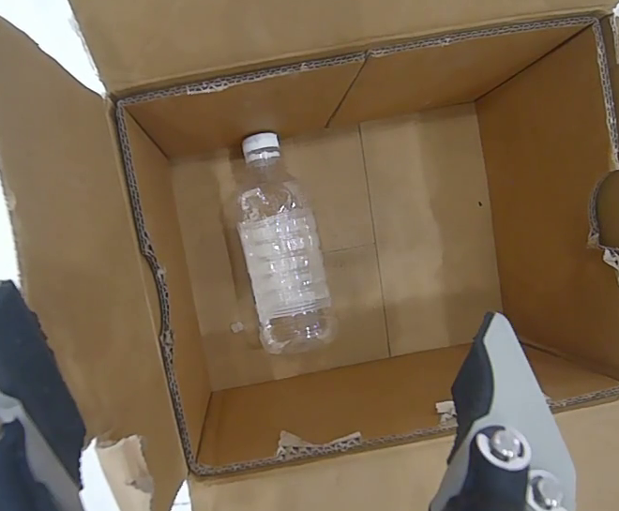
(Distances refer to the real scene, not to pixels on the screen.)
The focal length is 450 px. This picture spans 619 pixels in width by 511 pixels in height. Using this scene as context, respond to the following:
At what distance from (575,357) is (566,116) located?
0.175 m

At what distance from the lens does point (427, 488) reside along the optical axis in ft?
0.855

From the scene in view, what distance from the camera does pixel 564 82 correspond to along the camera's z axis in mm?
325

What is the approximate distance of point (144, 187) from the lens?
278mm

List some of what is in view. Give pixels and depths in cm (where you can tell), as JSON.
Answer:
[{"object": "box", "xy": [544, 219], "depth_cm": 37.1}, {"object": "clear plastic bottle", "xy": [280, 254]}]

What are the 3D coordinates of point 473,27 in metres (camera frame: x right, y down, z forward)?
(0.094, -0.131, 0.276)

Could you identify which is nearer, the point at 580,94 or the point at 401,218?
the point at 580,94

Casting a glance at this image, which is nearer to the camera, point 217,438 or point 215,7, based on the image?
point 215,7

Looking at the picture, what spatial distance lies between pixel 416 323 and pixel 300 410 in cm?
15.9

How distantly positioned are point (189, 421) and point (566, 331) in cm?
28.9

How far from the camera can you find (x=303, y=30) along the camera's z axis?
0.252m

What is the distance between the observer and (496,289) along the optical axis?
44.7cm

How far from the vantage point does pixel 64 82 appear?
0.621ft

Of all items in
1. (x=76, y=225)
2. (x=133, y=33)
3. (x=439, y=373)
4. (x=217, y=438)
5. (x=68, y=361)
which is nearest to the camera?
(x=68, y=361)

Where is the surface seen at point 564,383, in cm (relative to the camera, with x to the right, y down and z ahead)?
(17.5, 8.8, 31.7)

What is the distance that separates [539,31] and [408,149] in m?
0.157

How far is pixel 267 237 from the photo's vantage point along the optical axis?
369 millimetres

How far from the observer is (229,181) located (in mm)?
409
